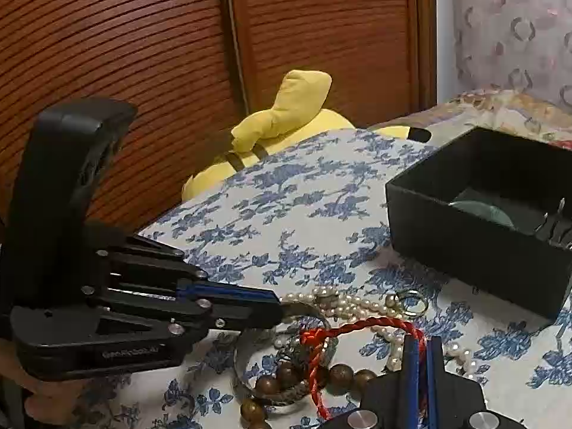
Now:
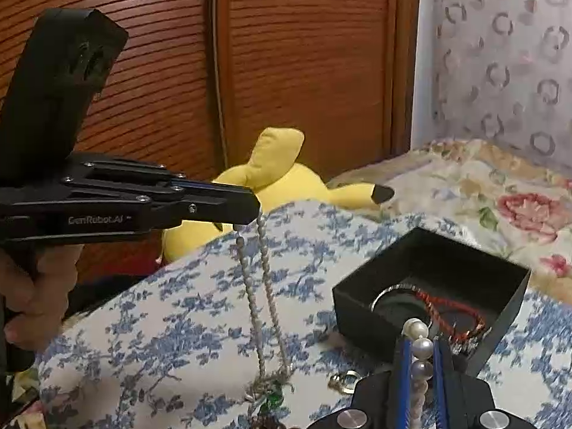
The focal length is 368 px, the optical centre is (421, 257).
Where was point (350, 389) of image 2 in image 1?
[412, 312]
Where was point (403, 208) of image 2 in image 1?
hidden
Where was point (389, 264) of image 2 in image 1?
[451, 161]
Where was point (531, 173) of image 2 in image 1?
[567, 121]
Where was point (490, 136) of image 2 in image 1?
[519, 90]
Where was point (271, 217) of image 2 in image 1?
[301, 147]
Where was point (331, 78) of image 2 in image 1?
[354, 30]
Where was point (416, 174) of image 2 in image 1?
[449, 123]
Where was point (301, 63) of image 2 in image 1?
[321, 15]
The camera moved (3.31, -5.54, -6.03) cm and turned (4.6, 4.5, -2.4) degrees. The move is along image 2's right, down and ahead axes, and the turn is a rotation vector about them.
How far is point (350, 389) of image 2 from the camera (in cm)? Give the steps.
In image 1: (412, 312)
Lens distortion: too large to triangulate
Depth by eye ~ 27.9 cm
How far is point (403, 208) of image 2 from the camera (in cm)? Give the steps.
In image 1: hidden, so can't triangulate
Depth by eye ~ 103.8 cm
